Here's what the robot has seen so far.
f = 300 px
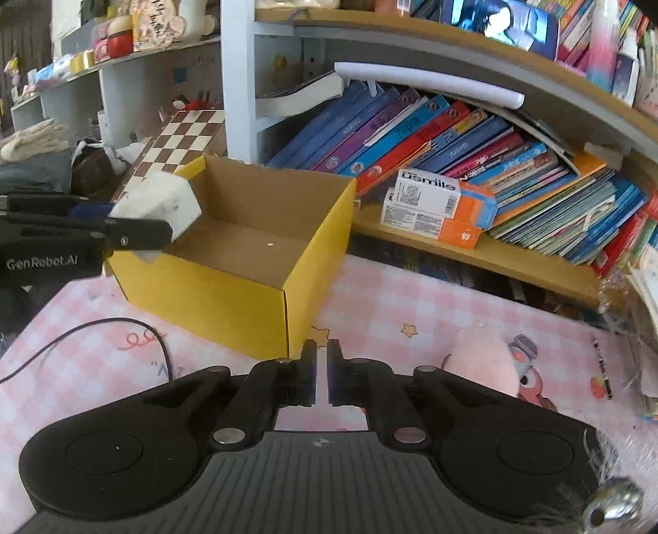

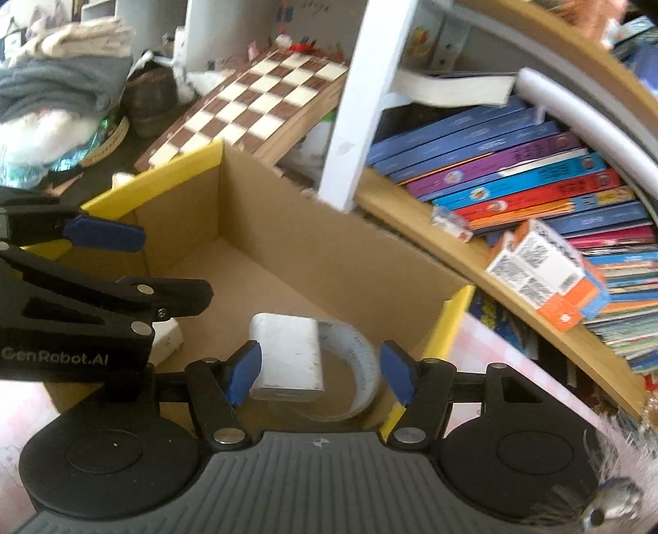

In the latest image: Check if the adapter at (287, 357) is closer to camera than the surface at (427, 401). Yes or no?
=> No.
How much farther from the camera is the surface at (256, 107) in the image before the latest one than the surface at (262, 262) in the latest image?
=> 3.1 inches.
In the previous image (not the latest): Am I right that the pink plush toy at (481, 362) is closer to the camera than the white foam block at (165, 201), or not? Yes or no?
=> No.
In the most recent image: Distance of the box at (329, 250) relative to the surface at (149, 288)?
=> 6.2 inches.
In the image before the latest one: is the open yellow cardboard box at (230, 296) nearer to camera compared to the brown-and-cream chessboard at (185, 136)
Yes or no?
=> Yes.
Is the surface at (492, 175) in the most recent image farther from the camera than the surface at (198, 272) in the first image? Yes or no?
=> Yes.
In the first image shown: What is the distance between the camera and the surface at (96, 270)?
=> 4.2 inches.
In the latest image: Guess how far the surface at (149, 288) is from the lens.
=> 4.1 inches.
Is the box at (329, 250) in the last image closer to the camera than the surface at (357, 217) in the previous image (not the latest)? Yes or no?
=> Yes.
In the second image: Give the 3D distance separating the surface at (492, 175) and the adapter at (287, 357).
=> 12.2 inches.
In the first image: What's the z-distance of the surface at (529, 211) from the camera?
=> 15.1 inches.
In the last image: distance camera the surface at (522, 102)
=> 9.7 inches.
